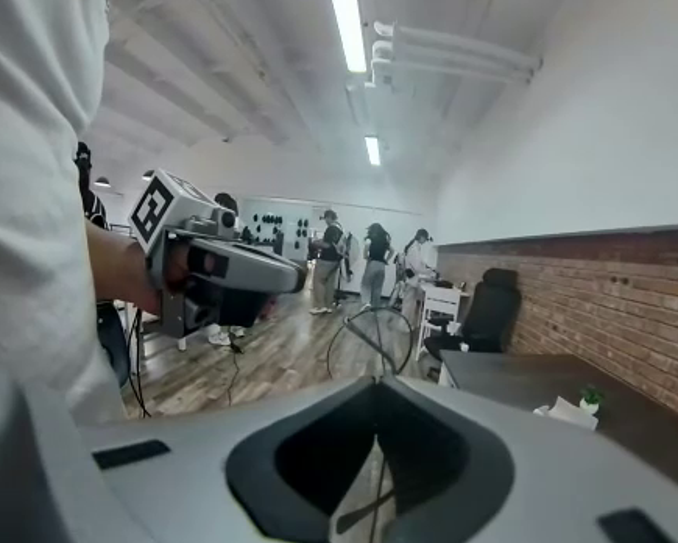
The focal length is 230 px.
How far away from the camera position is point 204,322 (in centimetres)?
24.9

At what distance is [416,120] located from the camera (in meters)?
3.03

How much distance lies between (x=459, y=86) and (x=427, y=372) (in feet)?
10.31

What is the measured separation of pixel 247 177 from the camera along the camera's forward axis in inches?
218.83

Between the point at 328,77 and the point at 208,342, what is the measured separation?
3737 mm

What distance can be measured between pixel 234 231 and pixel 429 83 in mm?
3101

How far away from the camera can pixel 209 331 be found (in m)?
2.68

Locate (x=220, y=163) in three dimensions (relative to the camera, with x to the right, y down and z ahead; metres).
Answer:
(-3.165, -2.776, 5.618)

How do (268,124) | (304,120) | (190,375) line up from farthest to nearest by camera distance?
(268,124) → (304,120) → (190,375)

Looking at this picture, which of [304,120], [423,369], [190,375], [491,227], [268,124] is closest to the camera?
[190,375]

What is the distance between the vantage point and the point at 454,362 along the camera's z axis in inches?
35.08

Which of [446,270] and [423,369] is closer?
[423,369]

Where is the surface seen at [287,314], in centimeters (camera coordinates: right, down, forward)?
(-83.3, 68.7, 377.4)

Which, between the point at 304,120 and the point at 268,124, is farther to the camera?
the point at 268,124

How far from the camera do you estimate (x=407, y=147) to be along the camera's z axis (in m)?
3.96

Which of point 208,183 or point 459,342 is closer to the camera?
point 459,342

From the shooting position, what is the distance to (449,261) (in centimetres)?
392.0

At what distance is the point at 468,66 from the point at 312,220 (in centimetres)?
442.3

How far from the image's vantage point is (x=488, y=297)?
6.032ft

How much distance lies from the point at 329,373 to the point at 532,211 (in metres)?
2.15

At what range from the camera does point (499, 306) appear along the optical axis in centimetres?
167.8

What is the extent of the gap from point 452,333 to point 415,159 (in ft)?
12.54

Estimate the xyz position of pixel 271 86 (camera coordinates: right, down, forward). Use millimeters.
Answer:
(-1081, -2705, 2926)
